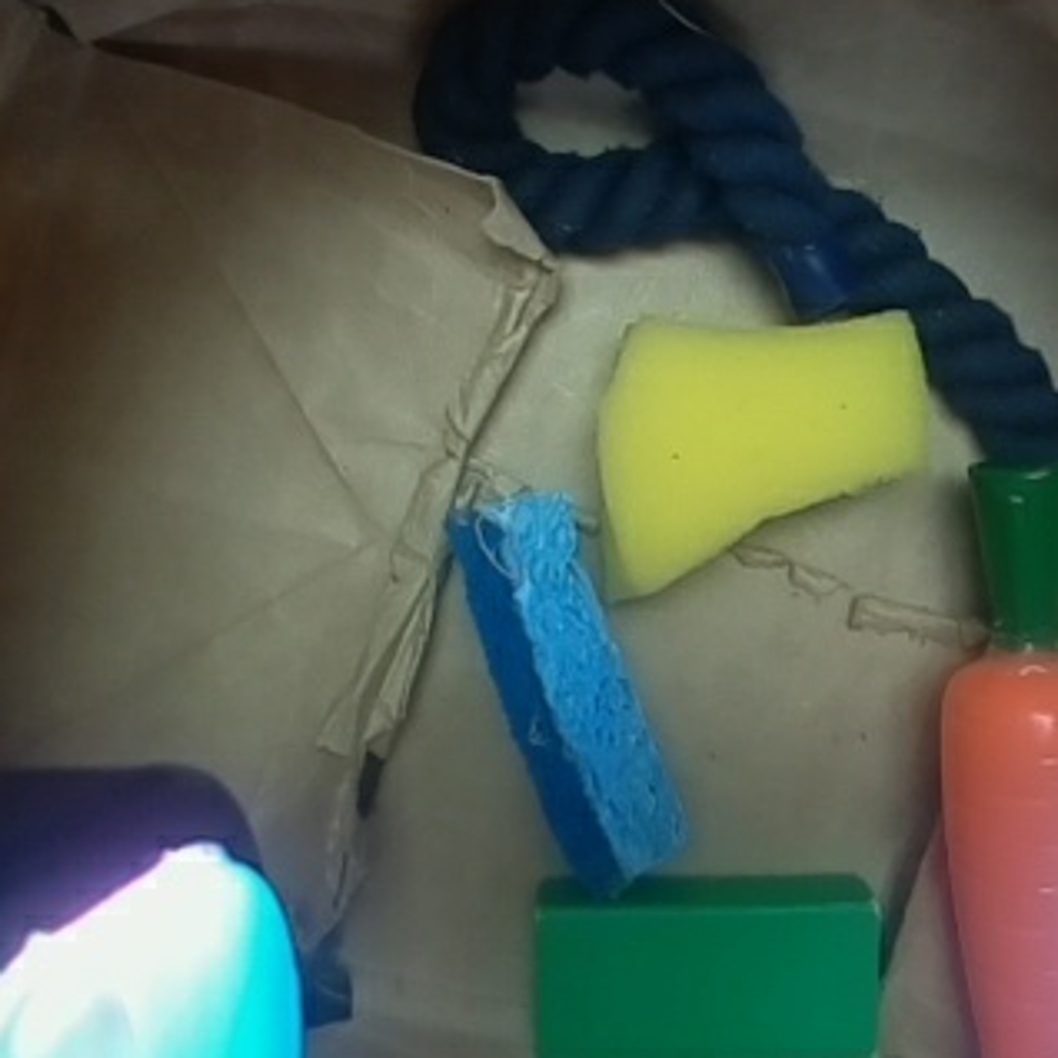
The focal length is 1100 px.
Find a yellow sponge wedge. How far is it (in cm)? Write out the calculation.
Location: (750, 444)
Opposite edges: (597, 460), (926, 450)
Apparent size = √((926 − 597)² + (460 − 450)²) = 329 px
Real size ≈ 5.3 cm
Distance = focal length × real size ÷ apparent size = 1100 × 5.3 ÷ 329 = 17.7 cm
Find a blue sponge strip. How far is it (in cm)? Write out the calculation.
Location: (570, 687)
Opposite edges: (501, 499), (634, 879)
Apparent size = √((634 − 501)² + (879 − 499)²) = 403 px
Real size ≈ 6.6 cm
Distance = focal length × real size ÷ apparent size = 1100 × 6.6 ÷ 403 = 18.0 cm
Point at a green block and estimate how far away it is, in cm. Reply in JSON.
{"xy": [710, 973], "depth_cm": 18.9}
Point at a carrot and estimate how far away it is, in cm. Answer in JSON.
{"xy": [1029, 889], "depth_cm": 17.3}
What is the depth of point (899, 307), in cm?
18.5
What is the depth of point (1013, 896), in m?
0.174
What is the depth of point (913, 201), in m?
0.197
